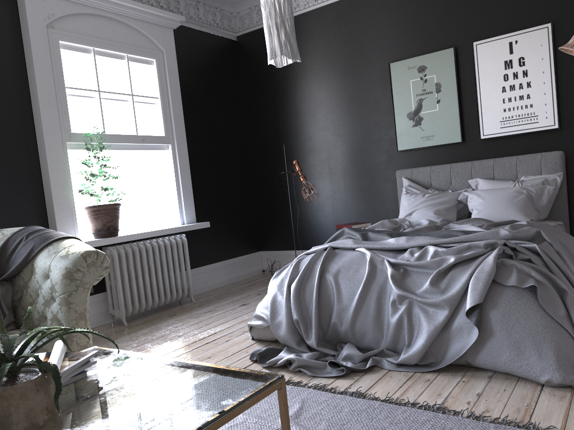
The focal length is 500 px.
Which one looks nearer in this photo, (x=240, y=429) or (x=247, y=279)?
(x=240, y=429)

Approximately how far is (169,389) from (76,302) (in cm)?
183

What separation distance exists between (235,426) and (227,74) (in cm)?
558

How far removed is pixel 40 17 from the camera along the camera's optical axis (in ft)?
15.5

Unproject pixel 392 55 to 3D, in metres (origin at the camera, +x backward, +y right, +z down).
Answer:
(-6.00, 1.28, -2.05)

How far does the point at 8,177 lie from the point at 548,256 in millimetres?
4479

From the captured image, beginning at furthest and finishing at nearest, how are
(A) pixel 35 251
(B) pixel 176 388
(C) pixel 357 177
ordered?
(C) pixel 357 177 > (A) pixel 35 251 > (B) pixel 176 388

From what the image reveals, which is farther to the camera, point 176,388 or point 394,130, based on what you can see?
point 394,130

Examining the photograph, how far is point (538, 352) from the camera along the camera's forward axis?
2.69 m

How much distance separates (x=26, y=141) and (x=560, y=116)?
17.3 ft

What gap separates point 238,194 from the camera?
717 centimetres

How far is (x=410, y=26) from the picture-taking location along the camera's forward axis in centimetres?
584

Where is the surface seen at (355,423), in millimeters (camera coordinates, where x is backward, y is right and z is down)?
(-2468, 338, 988)

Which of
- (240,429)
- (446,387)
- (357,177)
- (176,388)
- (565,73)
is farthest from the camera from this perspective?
(357,177)

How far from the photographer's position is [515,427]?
2.27 metres

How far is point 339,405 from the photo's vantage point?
2686mm

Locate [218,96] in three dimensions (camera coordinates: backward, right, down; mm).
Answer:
(-6932, -950, -1792)

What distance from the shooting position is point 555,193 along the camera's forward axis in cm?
499

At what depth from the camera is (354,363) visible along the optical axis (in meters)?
3.24

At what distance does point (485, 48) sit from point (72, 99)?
4366 millimetres

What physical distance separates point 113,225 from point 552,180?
14.6 ft

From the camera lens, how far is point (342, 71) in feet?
21.0

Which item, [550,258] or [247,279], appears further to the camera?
[247,279]
